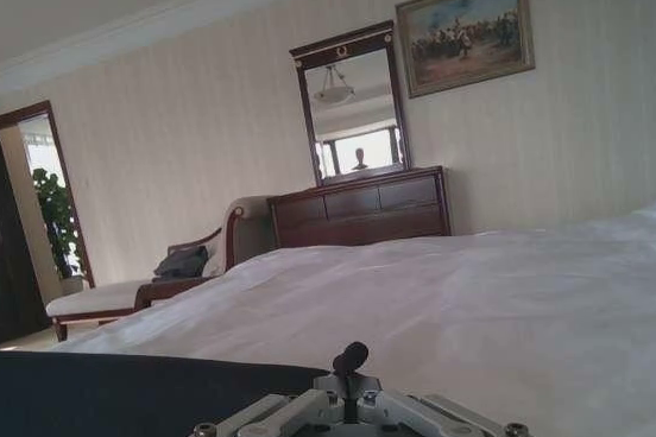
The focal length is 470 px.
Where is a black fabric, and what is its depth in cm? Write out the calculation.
Position in the image: (185, 263)
Opposite edges: (154, 269), (207, 259)
Size in pixels = √((207 − 154)² + (269 − 259)²) = 54 px
Actual size ≈ 41.3 cm
Depth = focal length × actual size / size in pixels = 470 × 41.3 / 54 = 359.5 cm
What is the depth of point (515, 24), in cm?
293.3
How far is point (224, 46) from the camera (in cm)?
355.0
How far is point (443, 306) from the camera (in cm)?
56.1
